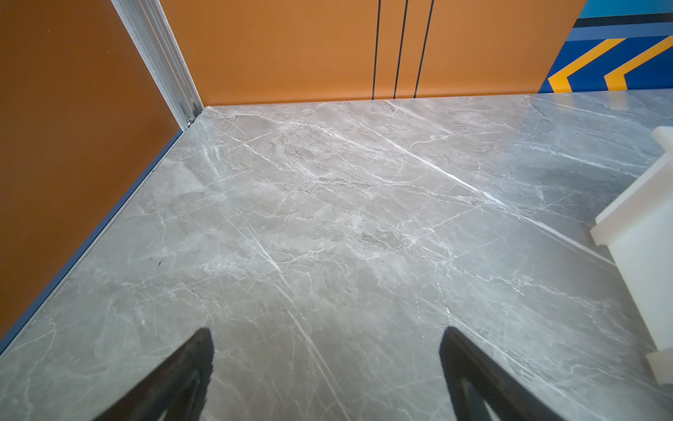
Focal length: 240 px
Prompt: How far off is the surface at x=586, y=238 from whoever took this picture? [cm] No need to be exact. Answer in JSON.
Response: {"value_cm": 20}

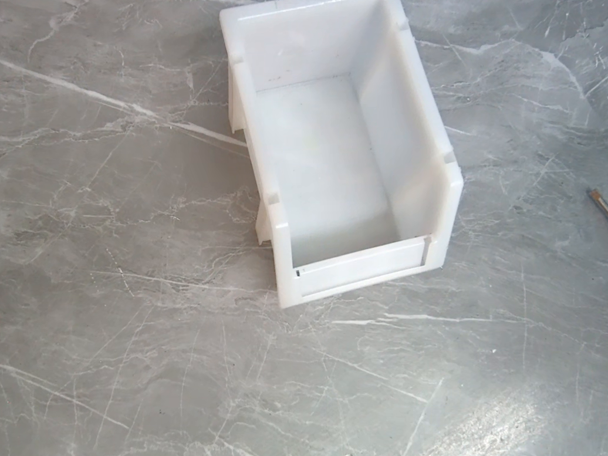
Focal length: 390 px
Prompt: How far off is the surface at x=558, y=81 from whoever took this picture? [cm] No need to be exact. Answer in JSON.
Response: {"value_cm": 40}

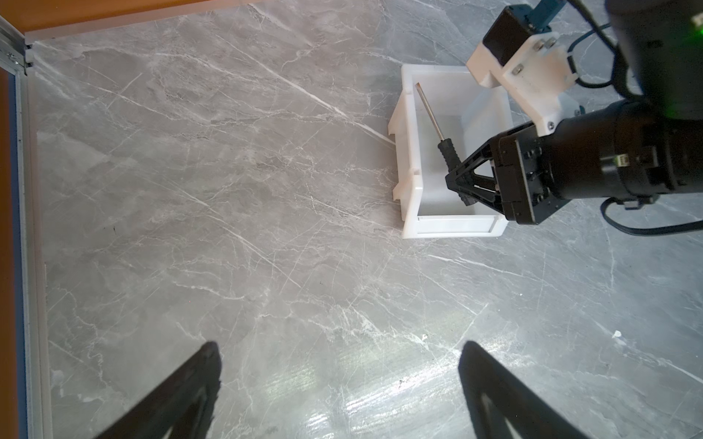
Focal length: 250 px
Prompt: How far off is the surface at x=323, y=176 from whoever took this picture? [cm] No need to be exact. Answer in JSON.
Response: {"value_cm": 33}

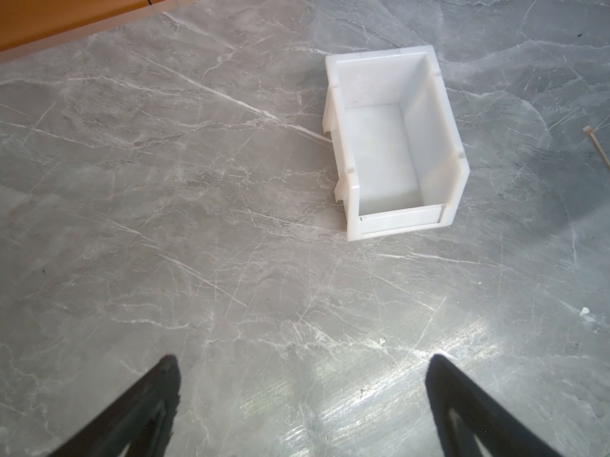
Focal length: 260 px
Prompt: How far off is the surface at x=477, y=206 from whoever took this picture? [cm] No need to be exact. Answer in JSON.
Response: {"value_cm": 33}

